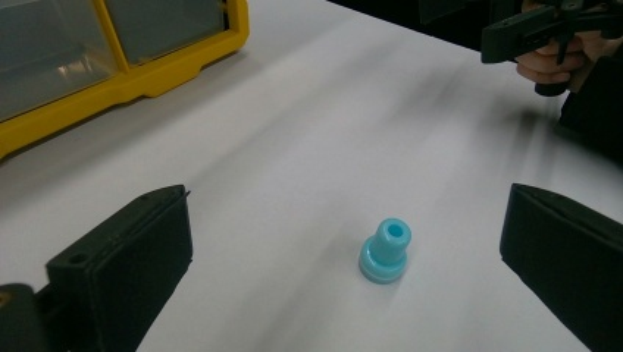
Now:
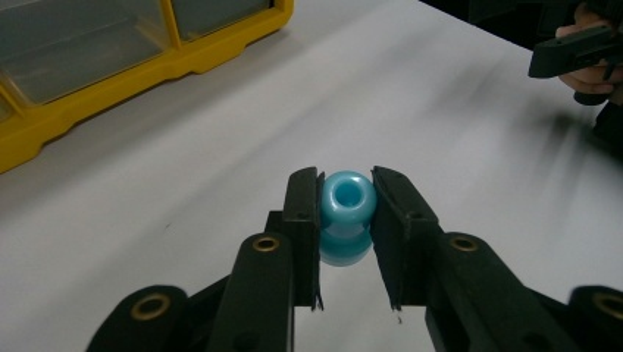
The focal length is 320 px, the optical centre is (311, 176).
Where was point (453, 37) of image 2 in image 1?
[413, 48]
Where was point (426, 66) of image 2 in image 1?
[388, 75]
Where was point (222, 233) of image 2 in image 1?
hidden
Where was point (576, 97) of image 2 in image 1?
[537, 89]
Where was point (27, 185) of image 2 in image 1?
out of view
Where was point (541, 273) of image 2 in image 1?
hidden
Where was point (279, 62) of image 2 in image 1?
[237, 81]
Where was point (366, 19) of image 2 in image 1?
[326, 38]
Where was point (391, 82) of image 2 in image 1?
[352, 92]
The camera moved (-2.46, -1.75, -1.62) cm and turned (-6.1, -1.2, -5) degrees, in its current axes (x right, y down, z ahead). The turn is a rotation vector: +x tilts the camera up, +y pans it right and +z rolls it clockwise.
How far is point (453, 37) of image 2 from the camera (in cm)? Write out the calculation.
Same point in image 1: (413, 48)
Lens distortion: small
Without the rotation = (413, 48) rotated by (6.1, 1.2, 5) degrees = (439, 16)
Parallax in y = 16 - 37 = -21 px
Pixels from centre = 16 - 176 = -160 px
Depth = (focal length * move down - pixels from centre * move ahead) / parallax = (320 * (-1.75) - (-160) * (-1.62)) / (-21) = (-560 - 259.2) / (-21) = -819.2 / (-21) = 39.0 cm
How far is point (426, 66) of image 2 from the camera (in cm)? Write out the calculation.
Same point in image 1: (388, 75)
Lens distortion: small
Without the rotation = (388, 75) rotated by (6.1, 1.2, 5) degrees = (409, 43)
Parallax in y = 43 - 66 = -23 px
Pixels from centre = 43 - 176 = -133 px
Depth = (focal length * move down - pixels from centre * move ahead) / parallax = (320 * (-1.75) - (-133) * (-1.62)) / (-23) = (-560 - 215.46) / (-23) = -775.46 / (-23) = 33.7 cm
